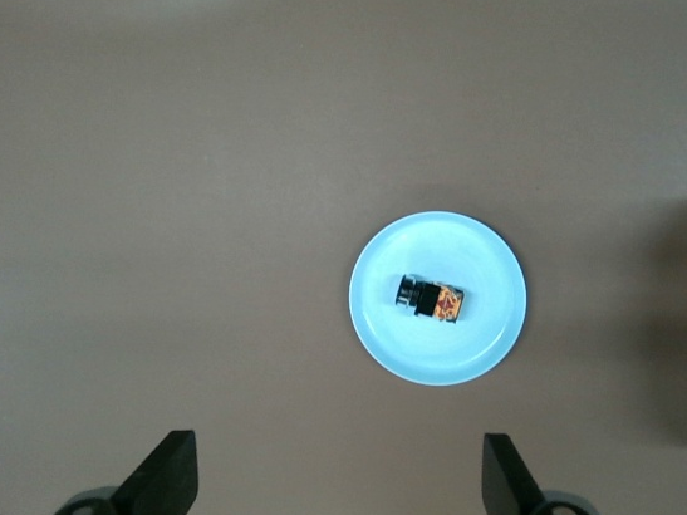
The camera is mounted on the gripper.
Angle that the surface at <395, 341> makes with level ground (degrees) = 8
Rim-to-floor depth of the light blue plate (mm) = 12
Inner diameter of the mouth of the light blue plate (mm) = 174
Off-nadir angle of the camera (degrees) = 14
